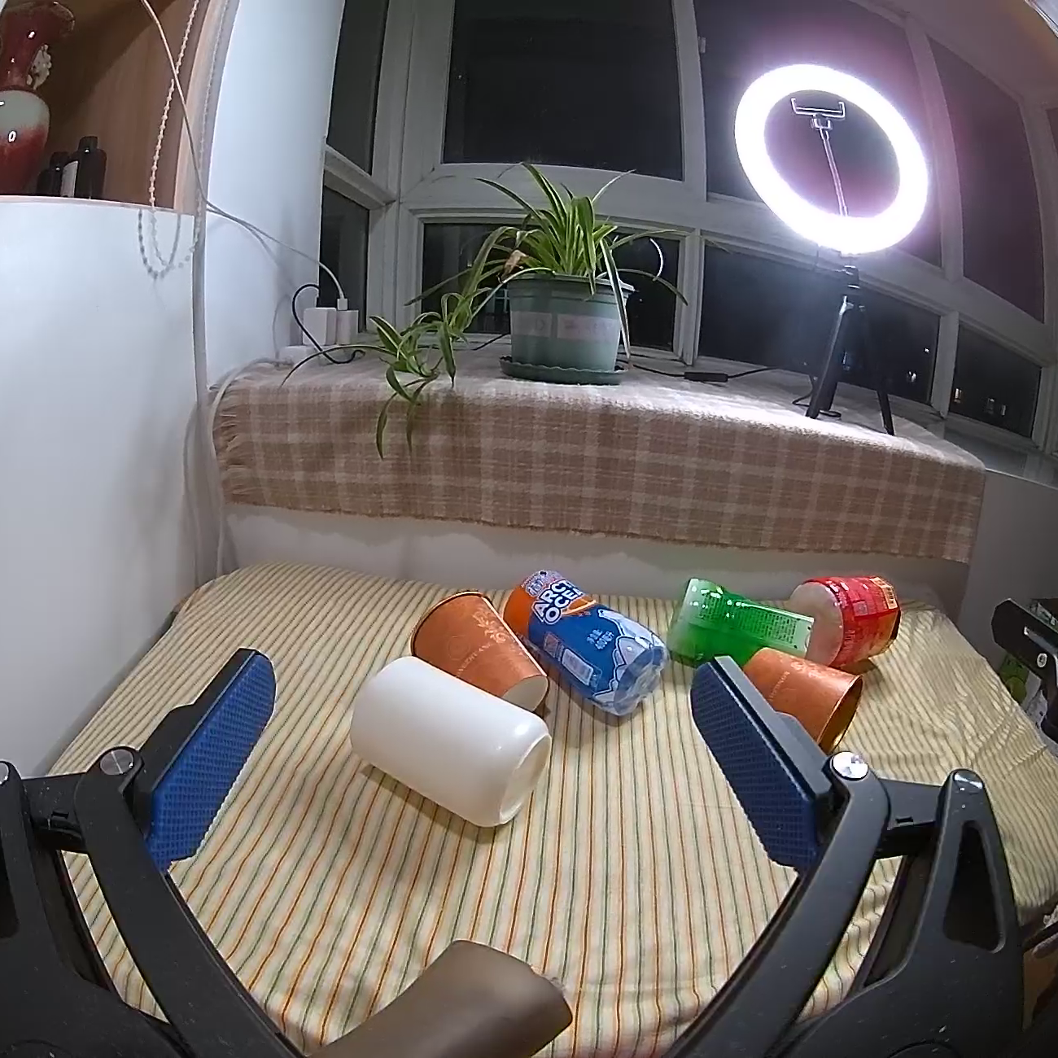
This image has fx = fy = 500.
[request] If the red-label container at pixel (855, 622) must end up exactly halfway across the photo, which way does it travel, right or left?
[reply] left
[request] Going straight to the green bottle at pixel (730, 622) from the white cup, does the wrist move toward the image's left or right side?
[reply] right
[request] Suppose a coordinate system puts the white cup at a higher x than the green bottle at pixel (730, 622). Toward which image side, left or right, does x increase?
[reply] left
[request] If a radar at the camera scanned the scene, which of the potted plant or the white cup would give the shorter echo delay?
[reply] the white cup
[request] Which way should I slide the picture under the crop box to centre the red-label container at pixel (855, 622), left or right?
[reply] left
